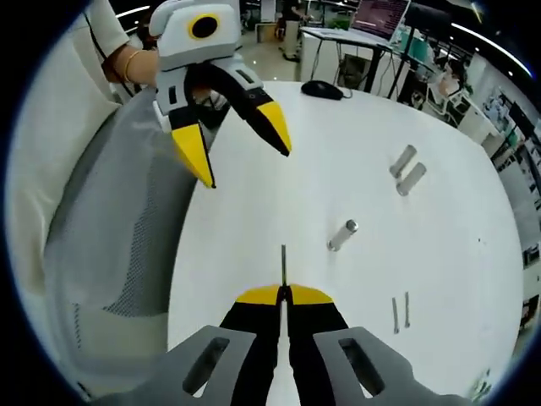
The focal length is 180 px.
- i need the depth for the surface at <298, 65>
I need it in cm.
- Close to 238.2 cm.
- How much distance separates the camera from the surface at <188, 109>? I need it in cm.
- About 10.6 cm.
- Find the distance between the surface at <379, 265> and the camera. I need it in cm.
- Looks like 19.8 cm.
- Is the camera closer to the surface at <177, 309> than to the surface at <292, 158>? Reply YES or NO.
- YES.
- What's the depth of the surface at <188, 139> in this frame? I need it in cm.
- Somewhere near 10.1 cm.
